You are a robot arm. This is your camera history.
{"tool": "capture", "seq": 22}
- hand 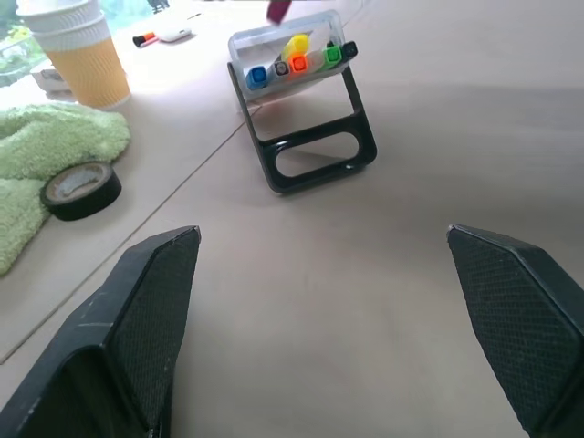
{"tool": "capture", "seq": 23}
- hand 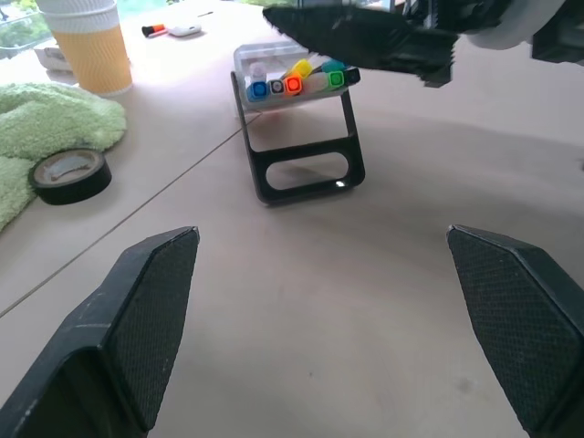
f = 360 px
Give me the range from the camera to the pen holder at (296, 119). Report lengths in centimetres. 32.7
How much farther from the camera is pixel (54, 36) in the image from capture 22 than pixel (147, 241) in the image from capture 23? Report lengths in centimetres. 23.5
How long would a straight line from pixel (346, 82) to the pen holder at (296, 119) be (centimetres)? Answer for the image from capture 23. 11.7
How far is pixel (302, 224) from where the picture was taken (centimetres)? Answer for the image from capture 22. 21.8
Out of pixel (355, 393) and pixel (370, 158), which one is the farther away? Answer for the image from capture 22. pixel (370, 158)
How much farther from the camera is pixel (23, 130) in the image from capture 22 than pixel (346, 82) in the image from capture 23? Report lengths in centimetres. 4.4
